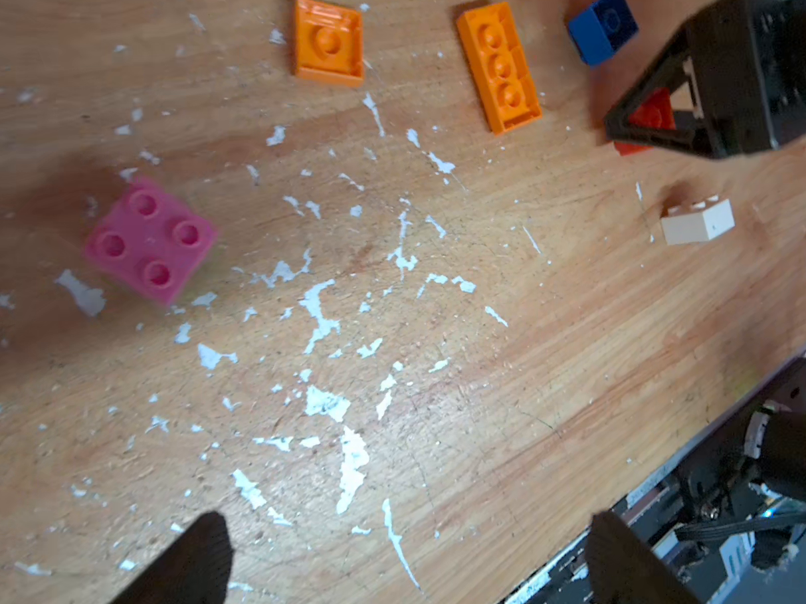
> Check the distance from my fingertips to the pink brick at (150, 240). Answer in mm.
~125mm
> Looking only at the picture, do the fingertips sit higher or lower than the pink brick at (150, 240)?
lower
